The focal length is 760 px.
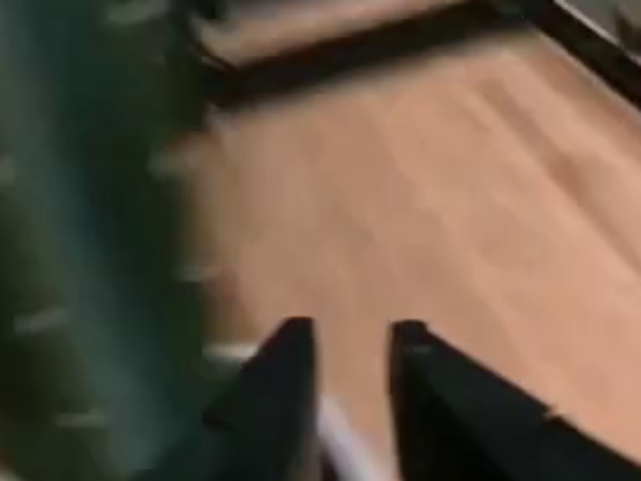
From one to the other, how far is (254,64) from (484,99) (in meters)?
0.225

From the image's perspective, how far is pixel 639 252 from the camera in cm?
47.9

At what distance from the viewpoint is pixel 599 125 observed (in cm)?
58.1

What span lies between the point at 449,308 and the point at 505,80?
0.267 meters

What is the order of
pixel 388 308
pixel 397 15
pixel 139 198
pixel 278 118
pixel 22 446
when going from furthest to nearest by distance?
pixel 397 15
pixel 278 118
pixel 388 308
pixel 22 446
pixel 139 198

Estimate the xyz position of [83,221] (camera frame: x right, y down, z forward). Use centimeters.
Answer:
(-4.6, -0.4, 14.4)

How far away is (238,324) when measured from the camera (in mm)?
491

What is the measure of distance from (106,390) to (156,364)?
0.017m

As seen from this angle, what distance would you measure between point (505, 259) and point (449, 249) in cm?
3.7

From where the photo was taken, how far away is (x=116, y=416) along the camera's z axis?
0.168 metres

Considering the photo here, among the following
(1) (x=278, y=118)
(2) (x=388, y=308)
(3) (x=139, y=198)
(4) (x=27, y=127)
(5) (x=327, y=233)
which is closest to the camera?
(4) (x=27, y=127)

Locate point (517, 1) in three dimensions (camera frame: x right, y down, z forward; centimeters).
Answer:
(18.8, -22.9, 72.5)

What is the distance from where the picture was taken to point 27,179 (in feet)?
0.412

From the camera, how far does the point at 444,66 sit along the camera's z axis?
0.688 meters

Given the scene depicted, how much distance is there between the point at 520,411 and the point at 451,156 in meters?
0.523

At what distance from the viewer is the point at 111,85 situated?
13.2 cm

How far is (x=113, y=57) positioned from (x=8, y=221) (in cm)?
3.3

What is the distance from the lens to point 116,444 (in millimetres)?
170

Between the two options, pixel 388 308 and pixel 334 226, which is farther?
pixel 334 226

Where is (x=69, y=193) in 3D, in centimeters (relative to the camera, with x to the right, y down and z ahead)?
(-4.6, -0.9, 13.8)

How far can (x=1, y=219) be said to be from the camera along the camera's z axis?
0.404 feet

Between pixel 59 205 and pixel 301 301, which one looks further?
pixel 301 301

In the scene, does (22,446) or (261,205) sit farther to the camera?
(261,205)
